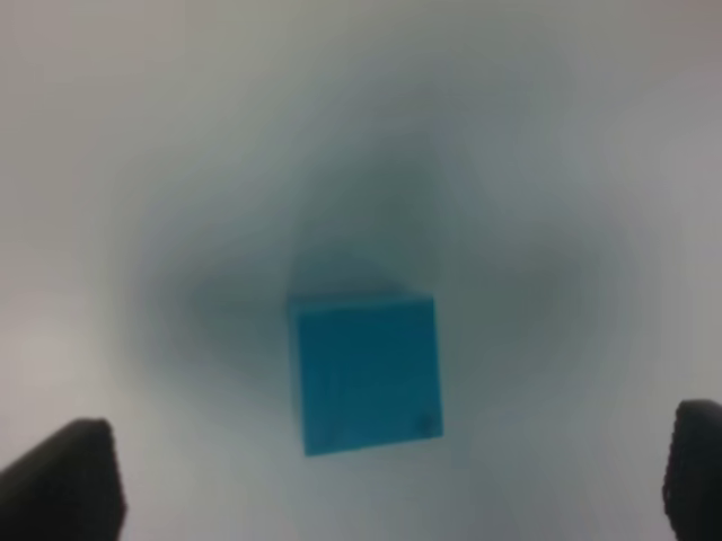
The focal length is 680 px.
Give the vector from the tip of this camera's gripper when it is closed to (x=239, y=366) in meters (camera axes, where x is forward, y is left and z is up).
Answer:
(0.103, 0.044, 0.000)

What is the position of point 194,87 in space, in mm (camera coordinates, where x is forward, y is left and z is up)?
(222, 53, 61)

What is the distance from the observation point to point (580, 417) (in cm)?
24.3

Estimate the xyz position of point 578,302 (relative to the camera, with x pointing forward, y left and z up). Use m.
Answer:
(0.243, -0.078, -0.010)

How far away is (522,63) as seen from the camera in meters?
0.240

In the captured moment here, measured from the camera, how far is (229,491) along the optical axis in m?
0.222

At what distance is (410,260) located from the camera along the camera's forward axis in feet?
0.764

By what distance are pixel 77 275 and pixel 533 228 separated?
153 mm

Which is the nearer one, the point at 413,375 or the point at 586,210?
the point at 413,375

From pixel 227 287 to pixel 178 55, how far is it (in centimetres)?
7.7

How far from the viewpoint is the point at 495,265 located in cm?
23.8

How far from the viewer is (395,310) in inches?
7.49

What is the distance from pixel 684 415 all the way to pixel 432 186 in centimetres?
13.6

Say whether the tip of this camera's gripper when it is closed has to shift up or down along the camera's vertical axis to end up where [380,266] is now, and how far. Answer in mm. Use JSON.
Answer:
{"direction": "up", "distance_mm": 34}

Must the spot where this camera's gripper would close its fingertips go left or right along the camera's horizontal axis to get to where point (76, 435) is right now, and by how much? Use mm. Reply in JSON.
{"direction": "left", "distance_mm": 49}

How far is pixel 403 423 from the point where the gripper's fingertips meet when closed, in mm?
73

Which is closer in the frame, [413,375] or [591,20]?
[413,375]

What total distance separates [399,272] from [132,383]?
9.4 cm

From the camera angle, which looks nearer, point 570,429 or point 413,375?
point 413,375

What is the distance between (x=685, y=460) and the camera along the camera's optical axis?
4.41 inches

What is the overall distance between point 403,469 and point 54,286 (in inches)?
5.03

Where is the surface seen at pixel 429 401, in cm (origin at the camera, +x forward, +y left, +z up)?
(19.3, -2.0, -3.6)

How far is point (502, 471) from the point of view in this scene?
0.781 ft

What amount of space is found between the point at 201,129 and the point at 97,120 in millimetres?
32

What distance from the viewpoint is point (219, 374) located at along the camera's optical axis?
0.728 ft
